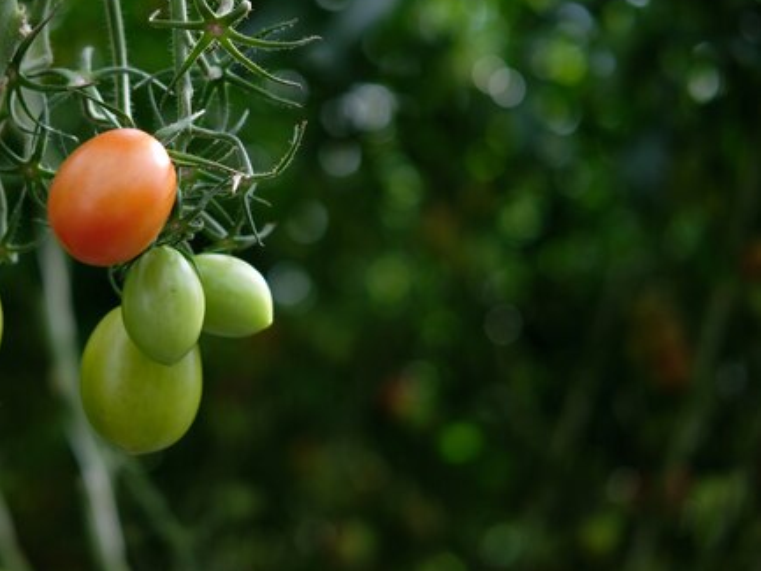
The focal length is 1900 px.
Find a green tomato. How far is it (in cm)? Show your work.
Pixel: (136, 390)
Endpoints: (88, 341), (183, 434)
Size in pixels = sqrt((183 - 88)^2 + (434 - 341)^2) = 133 px
Actual size: about 4.2 cm
Depth = focal length * actual size / size in pixels = 1900 * 4.2 / 133 = 60.0 cm
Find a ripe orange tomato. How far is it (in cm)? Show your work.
Pixel: (113, 197)
Endpoints: (72, 255), (152, 136)
Size in pixels = sqrt((152 - 72)^2 + (255 - 136)^2) = 143 px
Actual size: about 4.1 cm
Depth = focal length * actual size / size in pixels = 1900 * 4.1 / 143 = 54.5 cm
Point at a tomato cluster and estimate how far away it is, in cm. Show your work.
Pixel: (153, 290)
Endpoints: (115, 132), (174, 441)
Size in pixels = sqrt((174 - 115)^2 + (441 - 132)^2) = 315 px
Actual size: about 9.4 cm
Depth = focal length * actual size / size in pixels = 1900 * 9.4 / 315 = 56.7 cm
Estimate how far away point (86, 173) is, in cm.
55.1
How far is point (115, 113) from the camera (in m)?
0.576
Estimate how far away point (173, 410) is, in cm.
59.7
